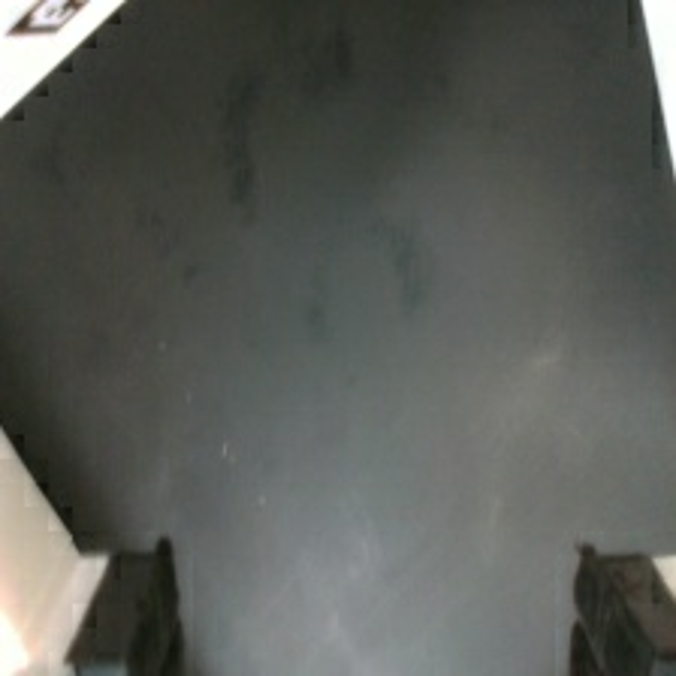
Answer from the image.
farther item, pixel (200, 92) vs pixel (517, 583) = pixel (517, 583)
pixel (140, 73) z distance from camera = 13.6 cm
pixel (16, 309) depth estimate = 14.9 cm
